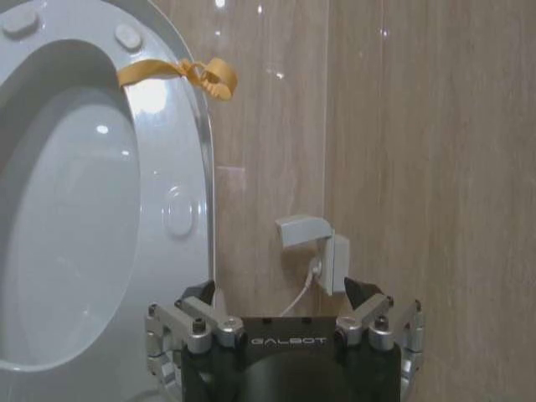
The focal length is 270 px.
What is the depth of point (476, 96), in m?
0.323
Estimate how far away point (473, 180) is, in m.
0.322
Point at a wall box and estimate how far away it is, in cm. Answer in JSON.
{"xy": [322, 250], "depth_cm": 55.9}
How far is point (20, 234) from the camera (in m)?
0.361
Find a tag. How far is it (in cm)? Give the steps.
Position in the image: (188, 74)
Endpoints: (126, 66), (237, 81)
Apparent size = sqrt((237 - 126)**2 + (81 - 66)**2) = 112 px
Real size ~ 14.6 cm
Distance from the camera = focal length * real size / apparent size = 270 * 14.6 / 112 = 35.2 cm
